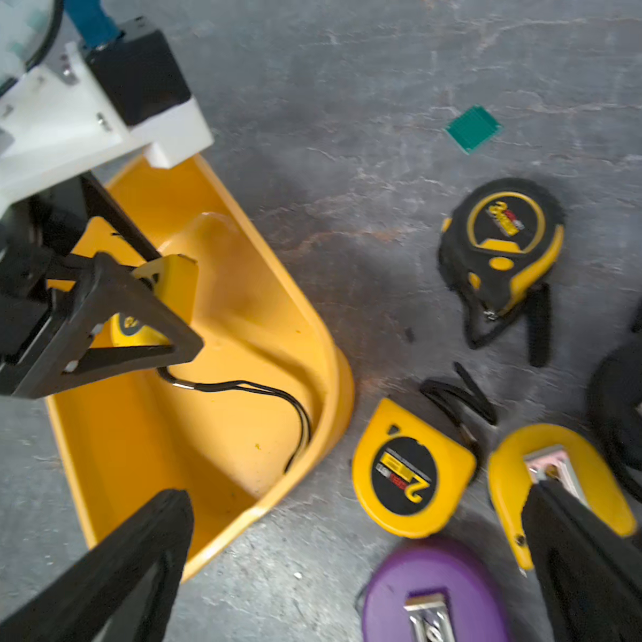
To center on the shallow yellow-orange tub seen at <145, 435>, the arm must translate left.
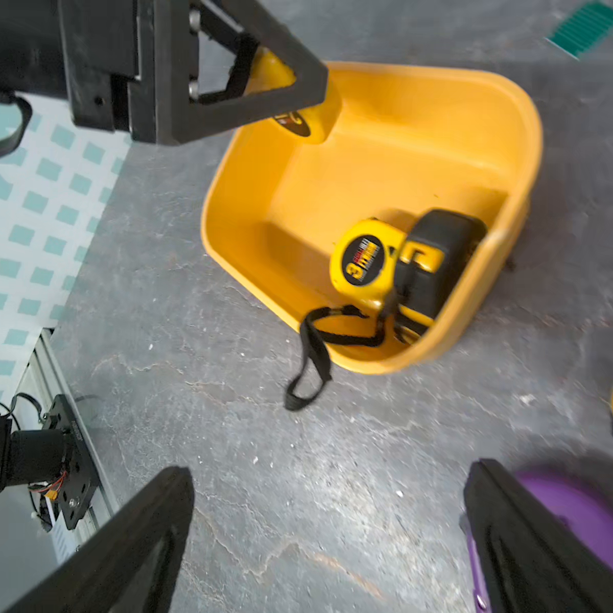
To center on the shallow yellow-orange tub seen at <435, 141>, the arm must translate right.
